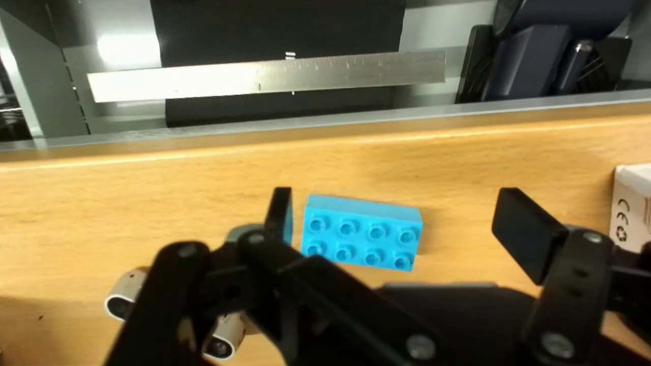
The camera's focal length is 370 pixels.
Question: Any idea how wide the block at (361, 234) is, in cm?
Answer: about 3.8 cm

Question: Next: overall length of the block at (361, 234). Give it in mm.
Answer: about 65 mm

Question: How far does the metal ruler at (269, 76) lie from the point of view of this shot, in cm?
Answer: about 30.7 cm

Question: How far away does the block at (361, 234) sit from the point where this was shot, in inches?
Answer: about 8.2 in

